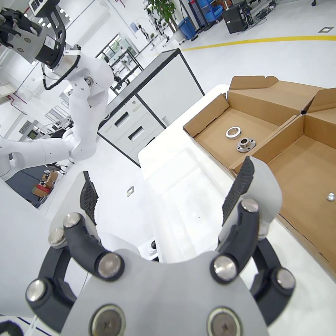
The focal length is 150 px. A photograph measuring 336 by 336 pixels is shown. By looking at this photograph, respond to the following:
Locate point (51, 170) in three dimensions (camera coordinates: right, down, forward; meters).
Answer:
(-3.270, 0.066, 4.196)

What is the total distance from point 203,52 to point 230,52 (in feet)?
3.57

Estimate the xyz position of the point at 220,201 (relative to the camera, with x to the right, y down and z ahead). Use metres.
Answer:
(0.139, 0.093, 0.416)

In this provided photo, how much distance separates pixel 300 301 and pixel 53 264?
1.184ft

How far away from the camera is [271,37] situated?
2001 mm

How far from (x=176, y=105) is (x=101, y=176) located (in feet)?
7.53

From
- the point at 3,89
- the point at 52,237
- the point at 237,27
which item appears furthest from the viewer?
the point at 3,89

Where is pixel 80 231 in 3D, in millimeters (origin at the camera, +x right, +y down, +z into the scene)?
(-41, 30, 71)

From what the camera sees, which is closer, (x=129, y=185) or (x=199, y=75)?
(x=129, y=185)

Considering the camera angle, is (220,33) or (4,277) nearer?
(4,277)

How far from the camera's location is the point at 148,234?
4.483ft

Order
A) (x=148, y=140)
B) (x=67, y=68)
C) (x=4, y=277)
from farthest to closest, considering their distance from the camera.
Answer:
(x=148, y=140), (x=67, y=68), (x=4, y=277)

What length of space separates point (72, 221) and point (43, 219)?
411mm

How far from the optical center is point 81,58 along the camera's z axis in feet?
1.11

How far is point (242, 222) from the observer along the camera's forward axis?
0.227ft

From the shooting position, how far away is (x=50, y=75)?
339 mm

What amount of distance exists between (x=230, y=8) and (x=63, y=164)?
5.52 metres

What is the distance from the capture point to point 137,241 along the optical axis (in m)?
1.40

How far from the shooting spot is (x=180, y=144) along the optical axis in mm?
681

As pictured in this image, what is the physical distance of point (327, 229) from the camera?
0.26m

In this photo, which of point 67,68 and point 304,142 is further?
point 304,142

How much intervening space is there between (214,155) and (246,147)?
0.11 m

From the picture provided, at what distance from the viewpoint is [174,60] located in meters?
0.89
